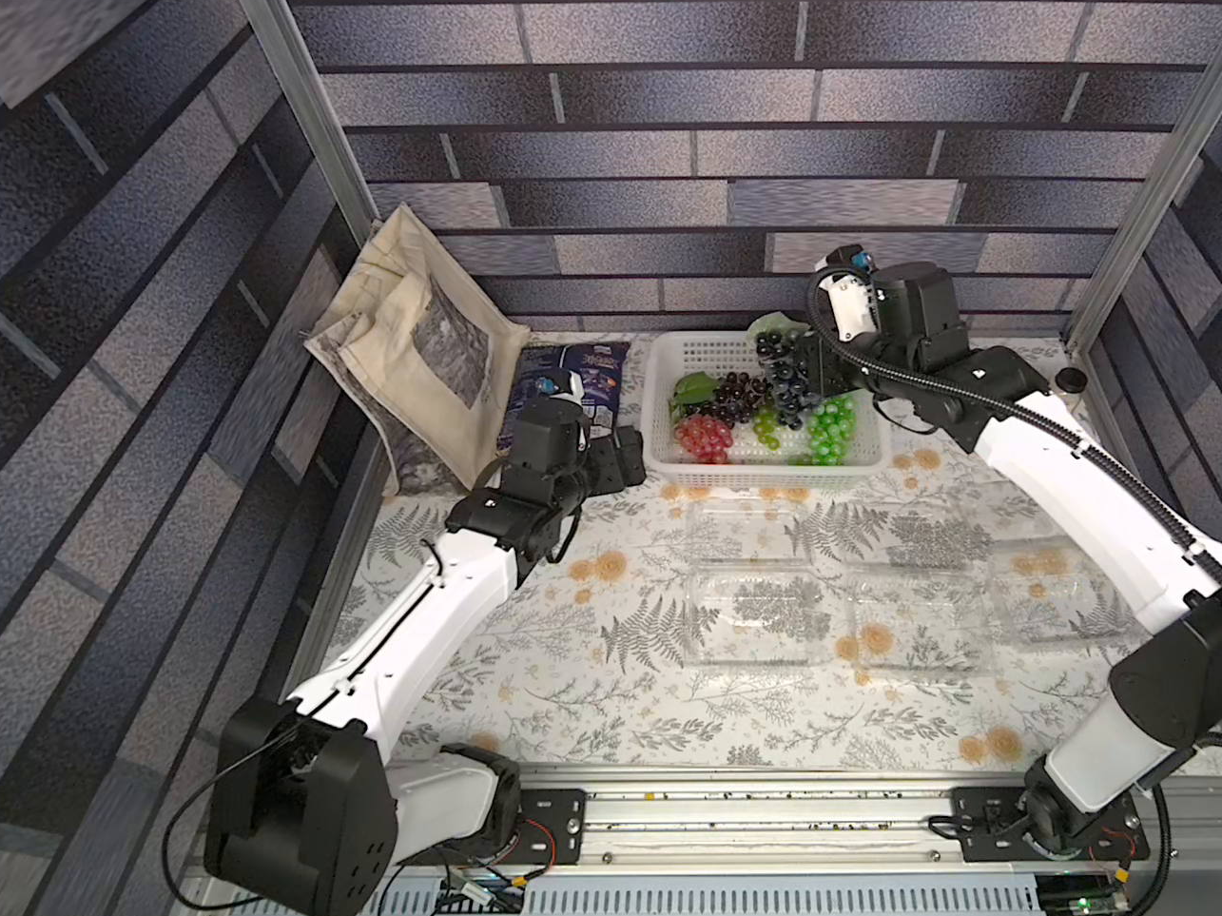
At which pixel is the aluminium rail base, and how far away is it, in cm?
(844, 866), 74.3 cm
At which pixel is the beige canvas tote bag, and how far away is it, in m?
(426, 359), 0.960 m
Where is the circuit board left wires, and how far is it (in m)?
(461, 887), 0.721 m
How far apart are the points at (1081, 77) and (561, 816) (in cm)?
112.4
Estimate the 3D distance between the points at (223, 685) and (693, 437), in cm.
64.0
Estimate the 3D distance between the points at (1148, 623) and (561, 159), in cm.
90.8
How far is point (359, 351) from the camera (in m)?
0.839
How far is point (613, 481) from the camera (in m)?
0.755
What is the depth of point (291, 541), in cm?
90.9
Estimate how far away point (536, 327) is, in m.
1.261
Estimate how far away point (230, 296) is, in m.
0.788
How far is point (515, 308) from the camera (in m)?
1.227
